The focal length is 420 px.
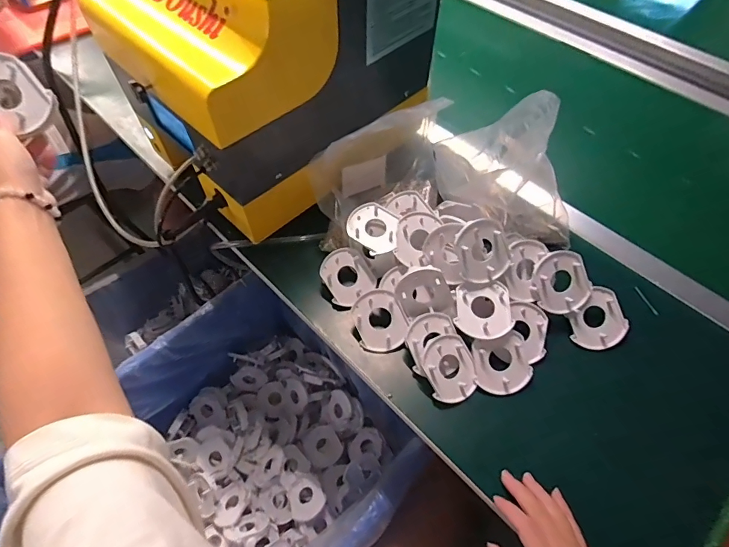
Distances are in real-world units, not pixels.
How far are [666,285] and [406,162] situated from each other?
38.1cm

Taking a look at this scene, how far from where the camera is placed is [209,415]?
0.780m

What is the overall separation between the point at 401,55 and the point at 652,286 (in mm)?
440

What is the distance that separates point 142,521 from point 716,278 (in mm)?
1382

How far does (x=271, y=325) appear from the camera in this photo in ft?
2.755

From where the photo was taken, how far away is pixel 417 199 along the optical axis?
524 mm

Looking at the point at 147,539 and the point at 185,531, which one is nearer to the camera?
the point at 147,539

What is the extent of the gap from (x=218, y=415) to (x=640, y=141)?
1138 millimetres

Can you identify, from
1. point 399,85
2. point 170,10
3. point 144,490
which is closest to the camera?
point 144,490

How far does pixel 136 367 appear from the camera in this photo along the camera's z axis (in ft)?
2.063

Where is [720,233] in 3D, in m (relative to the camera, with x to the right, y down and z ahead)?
(0.867, -0.097, 1.018)

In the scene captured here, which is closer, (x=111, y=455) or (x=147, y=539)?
(x=147, y=539)

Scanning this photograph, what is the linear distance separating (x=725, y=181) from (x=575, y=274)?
717 millimetres

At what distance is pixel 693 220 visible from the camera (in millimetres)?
1056

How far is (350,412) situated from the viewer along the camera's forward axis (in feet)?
2.439

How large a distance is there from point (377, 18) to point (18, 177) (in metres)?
0.372

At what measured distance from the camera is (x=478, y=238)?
0.453m

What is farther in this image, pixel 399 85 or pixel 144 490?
pixel 399 85

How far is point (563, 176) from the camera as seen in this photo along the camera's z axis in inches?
51.67

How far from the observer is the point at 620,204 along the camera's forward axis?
123.2cm

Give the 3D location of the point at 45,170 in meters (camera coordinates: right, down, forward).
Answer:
(-0.313, -0.101, 0.407)

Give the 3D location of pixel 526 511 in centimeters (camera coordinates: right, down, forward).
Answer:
(14.6, 21.5, 37.6)

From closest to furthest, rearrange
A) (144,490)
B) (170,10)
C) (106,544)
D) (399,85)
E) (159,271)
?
(106,544)
(144,490)
(170,10)
(399,85)
(159,271)
